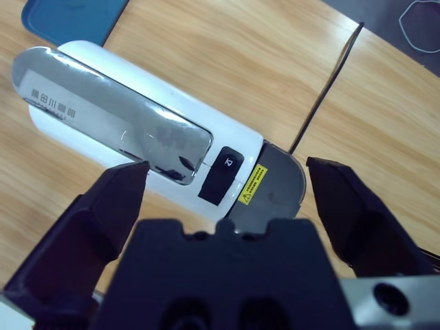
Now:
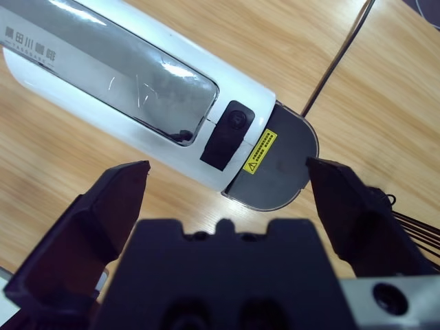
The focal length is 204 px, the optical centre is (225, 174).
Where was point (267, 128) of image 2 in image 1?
[257, 164]
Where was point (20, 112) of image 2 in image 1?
[33, 147]
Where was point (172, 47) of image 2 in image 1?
[173, 104]
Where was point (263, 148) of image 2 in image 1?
[255, 181]
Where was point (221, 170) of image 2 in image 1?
[217, 205]
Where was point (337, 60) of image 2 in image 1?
[323, 94]
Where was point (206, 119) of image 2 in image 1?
[202, 162]
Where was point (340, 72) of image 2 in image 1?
[327, 105]
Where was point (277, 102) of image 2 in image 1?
[265, 141]
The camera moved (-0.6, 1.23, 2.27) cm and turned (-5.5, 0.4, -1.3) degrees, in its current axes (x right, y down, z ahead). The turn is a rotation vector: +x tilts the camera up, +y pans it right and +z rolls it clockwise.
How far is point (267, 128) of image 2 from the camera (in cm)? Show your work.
Match in image 1: (257, 164)
Lens distortion: small
Corrected for the turn = (257, 164) rotated by (5.5, -0.4, 1.3) degrees = (256, 145)
Parallax in y = 145 - 128 = 17 px
Pixels from centre = 145 - 174 = -29 px
Depth = (focal length * move down - pixels from centre * move ahead) / parallax = (204 * 1.23 - (-29) * 2.27) / 17 = (250.92 - (-65.83)) / 17 = 316.75 / 17 = 18.6 cm
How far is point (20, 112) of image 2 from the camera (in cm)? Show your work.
Match in image 1: (33, 147)
Lens distortion: too large to triangulate
Depth ~ 34.1 cm
